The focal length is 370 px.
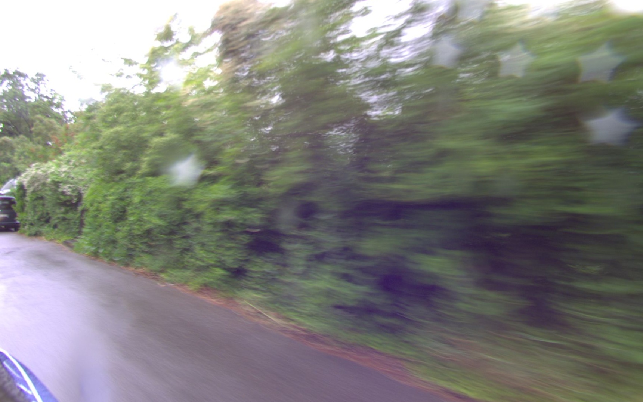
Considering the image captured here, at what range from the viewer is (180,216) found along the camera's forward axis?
6589 mm

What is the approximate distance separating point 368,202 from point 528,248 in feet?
4.63

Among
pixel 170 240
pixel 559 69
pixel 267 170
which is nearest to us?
pixel 559 69

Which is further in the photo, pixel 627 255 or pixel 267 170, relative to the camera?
pixel 267 170

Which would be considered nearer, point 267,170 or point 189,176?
point 267,170

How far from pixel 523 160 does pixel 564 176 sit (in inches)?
11.6

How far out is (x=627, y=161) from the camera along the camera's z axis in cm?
221

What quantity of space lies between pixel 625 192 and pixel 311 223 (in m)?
3.49

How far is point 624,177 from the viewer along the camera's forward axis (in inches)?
86.6

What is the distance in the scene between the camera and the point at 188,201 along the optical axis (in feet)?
20.9

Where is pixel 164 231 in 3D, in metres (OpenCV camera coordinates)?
(-2.88, 0.55, 6.86)

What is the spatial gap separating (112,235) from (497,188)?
340 inches

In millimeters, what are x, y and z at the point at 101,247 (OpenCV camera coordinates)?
(-5204, 1065, 8871)

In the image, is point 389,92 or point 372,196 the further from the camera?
point 372,196

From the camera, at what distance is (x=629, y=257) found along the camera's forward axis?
7.68 feet

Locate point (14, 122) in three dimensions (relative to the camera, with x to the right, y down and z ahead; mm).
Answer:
(-57071, -14167, 69204)

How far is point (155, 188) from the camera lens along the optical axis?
7.33 meters

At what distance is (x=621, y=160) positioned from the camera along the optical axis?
227 cm

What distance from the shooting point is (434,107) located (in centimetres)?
256

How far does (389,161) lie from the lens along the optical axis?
3.22 m

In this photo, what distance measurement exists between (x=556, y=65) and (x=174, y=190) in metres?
5.94

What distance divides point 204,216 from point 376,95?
13.9 ft

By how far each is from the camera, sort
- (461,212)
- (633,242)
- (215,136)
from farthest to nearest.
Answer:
1. (215,136)
2. (461,212)
3. (633,242)
